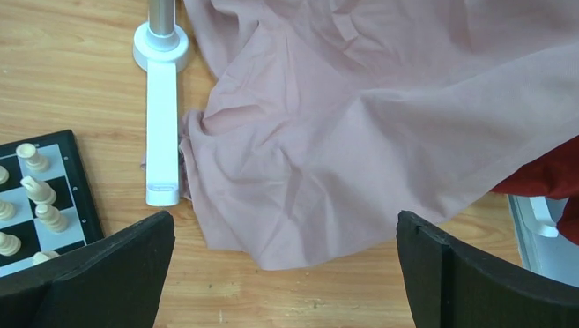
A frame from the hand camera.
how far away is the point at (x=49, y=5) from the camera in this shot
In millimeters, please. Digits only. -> 431
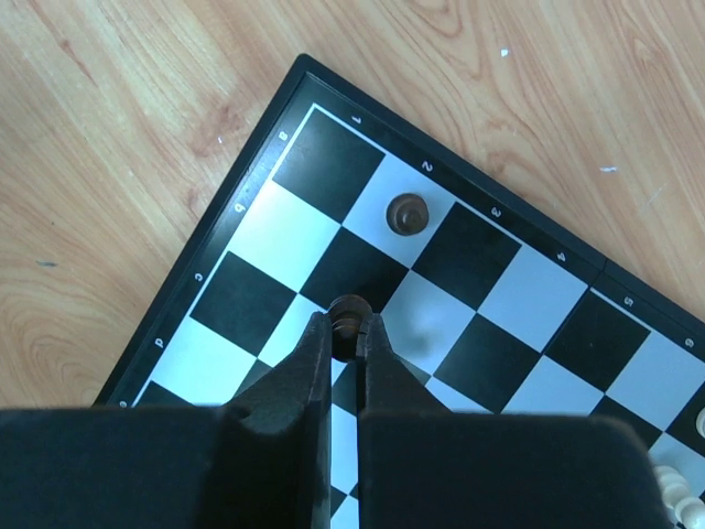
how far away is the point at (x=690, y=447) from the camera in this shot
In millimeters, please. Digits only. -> 192
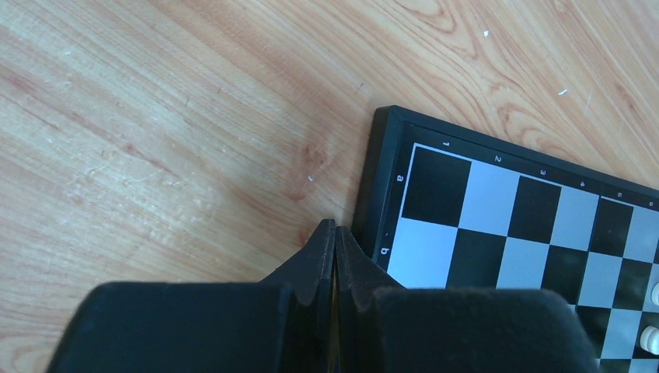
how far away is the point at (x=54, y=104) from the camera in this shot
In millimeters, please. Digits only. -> 114
